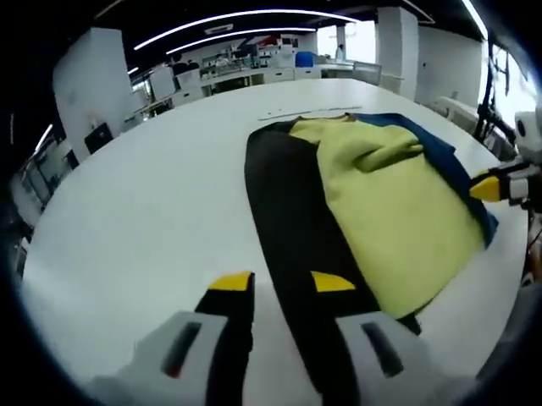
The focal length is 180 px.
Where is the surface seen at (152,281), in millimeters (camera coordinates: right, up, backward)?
(-127, -83, -131)

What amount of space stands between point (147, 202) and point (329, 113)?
0.422 metres

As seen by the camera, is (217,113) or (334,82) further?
(334,82)

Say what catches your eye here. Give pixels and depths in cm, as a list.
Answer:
- garment (398, 203): 16.8 cm
- template (292, 211): 16.8 cm

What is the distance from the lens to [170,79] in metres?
1.531

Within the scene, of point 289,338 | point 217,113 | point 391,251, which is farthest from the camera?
point 217,113

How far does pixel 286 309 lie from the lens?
0.365ft

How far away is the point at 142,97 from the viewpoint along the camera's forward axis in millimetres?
1531

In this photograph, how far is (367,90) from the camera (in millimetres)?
652

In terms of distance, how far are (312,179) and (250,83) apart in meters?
3.187

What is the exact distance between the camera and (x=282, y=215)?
169mm

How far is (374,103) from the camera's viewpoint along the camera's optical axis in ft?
1.544

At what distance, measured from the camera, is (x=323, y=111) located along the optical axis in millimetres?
404

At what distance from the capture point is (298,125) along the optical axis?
0.286 m

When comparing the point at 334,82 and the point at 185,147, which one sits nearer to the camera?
the point at 185,147

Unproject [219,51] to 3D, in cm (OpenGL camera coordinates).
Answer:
(-194.9, 489.3, -415.3)

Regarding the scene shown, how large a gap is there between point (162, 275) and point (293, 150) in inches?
7.89

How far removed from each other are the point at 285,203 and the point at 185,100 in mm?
2287
